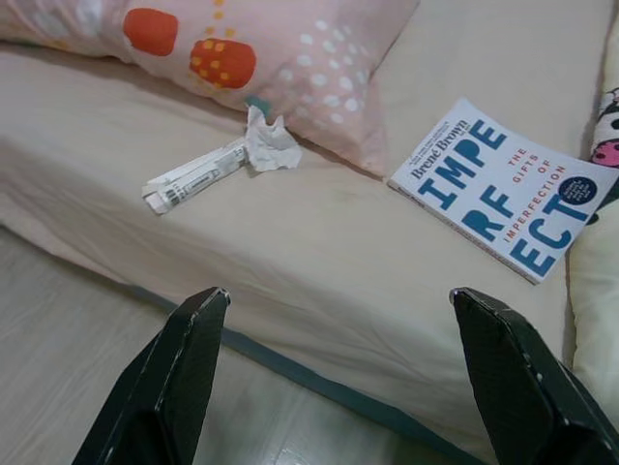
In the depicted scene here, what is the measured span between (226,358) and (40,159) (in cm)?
48.7

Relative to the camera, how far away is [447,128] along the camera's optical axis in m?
0.495

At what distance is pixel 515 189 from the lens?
0.461 meters

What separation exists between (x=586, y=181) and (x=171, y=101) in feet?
1.665

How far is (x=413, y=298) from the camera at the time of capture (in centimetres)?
40.1

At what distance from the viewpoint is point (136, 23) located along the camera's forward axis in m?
0.430

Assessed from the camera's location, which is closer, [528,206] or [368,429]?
[528,206]

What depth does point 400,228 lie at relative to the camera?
446 mm

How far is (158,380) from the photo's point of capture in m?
0.071

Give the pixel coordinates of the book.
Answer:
[505, 187]

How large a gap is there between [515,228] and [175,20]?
1.457 feet

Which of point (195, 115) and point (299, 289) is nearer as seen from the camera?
point (299, 289)

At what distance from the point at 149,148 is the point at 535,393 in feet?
1.555

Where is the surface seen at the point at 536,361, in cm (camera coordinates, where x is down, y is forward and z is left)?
(2.5, 7.5, -4.2)

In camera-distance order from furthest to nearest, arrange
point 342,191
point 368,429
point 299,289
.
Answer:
point 368,429 > point 342,191 > point 299,289

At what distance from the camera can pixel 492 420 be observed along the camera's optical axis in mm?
87

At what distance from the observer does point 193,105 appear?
1.646ft

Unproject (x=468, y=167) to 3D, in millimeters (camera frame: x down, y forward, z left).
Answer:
(-80, 478, -186)
